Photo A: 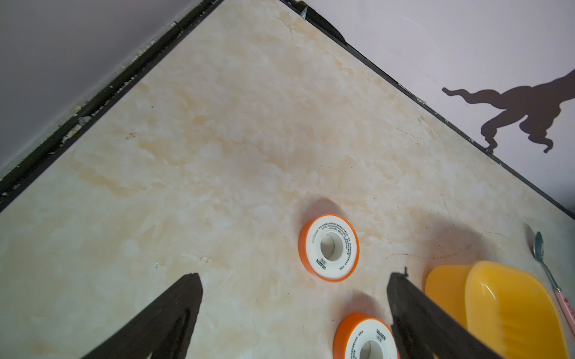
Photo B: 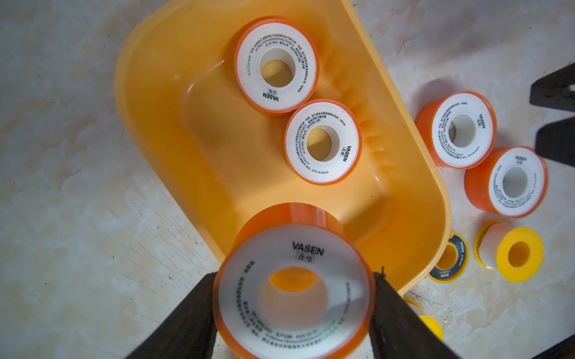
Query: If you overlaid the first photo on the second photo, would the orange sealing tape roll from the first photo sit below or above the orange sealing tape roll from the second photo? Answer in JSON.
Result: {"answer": "below"}
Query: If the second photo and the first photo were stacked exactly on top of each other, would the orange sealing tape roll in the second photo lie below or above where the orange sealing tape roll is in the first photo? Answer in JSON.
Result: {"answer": "above"}
